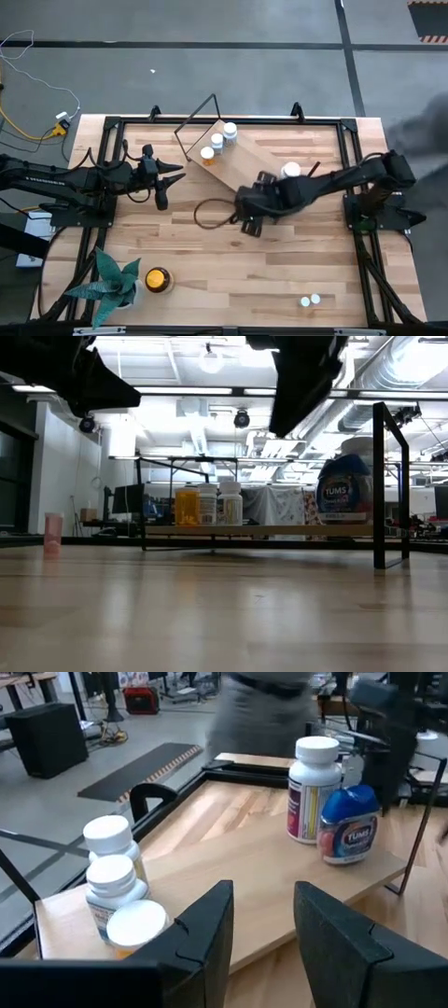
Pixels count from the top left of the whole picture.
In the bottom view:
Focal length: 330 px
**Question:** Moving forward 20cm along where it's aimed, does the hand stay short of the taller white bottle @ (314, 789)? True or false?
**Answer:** True

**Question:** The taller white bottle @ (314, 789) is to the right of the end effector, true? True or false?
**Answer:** True

